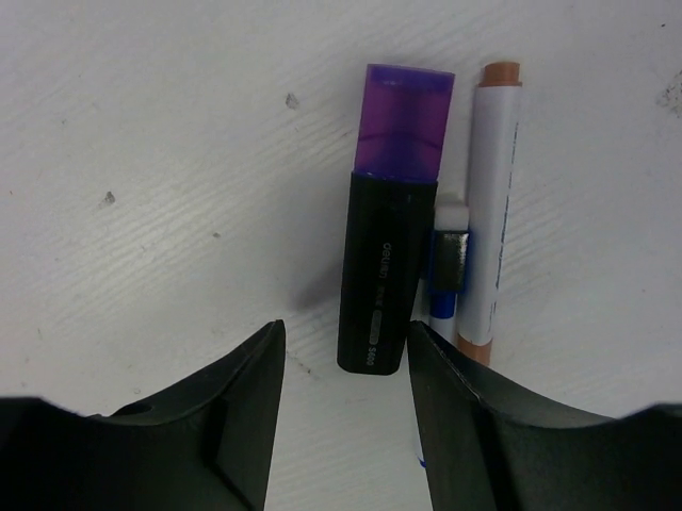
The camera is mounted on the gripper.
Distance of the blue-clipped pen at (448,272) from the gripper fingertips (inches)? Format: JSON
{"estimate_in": 1.5}
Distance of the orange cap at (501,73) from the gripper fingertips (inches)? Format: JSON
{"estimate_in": 3.6}
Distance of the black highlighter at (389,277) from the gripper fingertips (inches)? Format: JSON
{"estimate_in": 0.9}
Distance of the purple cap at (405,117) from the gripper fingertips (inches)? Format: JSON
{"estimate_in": 2.7}
